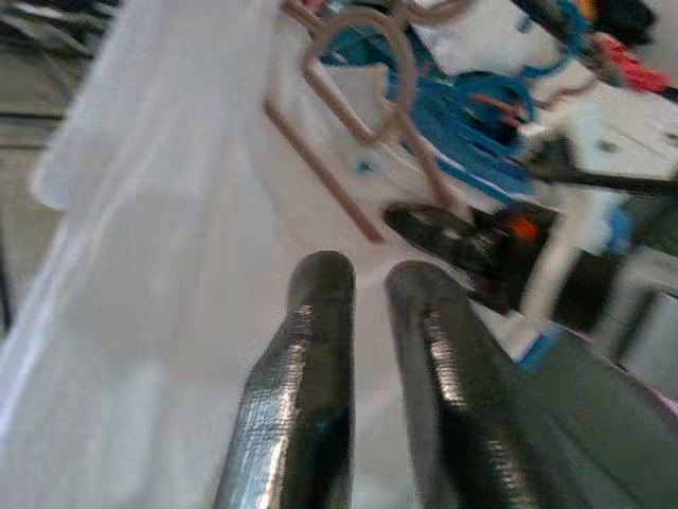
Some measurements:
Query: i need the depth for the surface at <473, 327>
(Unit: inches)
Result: 2.7 in
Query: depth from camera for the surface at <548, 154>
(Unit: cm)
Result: 22.5 cm
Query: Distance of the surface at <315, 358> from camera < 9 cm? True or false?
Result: True
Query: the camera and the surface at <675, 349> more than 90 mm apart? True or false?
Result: True
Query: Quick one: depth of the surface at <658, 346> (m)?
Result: 0.202 m
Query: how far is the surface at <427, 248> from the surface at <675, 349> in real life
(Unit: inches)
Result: 5.3 in
